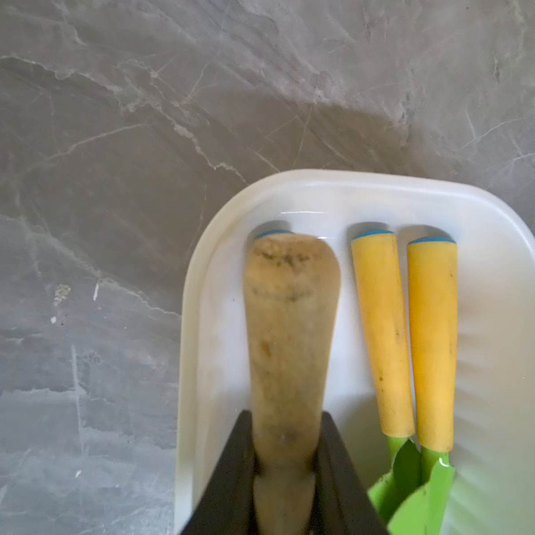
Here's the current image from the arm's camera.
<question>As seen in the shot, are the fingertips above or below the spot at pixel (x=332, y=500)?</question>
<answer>above</answer>
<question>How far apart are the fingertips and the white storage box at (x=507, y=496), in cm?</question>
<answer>14.2 centimetres</answer>
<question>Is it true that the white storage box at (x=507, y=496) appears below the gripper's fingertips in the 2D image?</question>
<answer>yes</answer>
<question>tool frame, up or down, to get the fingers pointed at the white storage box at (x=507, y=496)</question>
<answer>down</answer>
